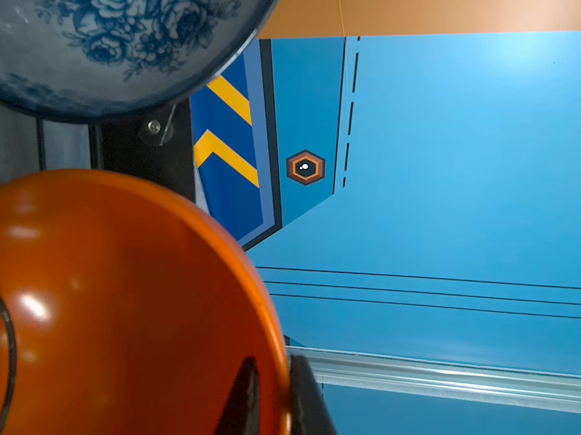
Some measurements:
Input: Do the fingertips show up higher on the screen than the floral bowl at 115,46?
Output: No.
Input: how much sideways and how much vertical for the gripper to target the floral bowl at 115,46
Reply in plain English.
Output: The alignment correction needed for the floral bowl at 115,46 in the gripper's frame is 4.9 centimeters to the left and 7.8 centimeters up.
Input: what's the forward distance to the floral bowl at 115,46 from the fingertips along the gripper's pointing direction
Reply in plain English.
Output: In the pointing direction, the distance still to close between the jaws and the floral bowl at 115,46 is 5.1 centimeters.
